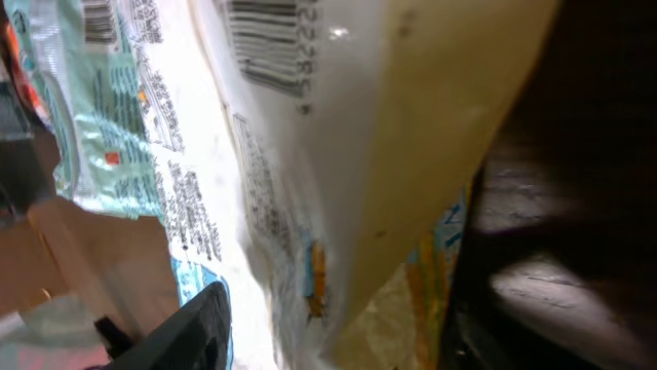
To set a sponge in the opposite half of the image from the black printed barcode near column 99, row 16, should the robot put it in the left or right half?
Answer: right
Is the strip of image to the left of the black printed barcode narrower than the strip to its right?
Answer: yes
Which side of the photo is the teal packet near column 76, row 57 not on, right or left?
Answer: right
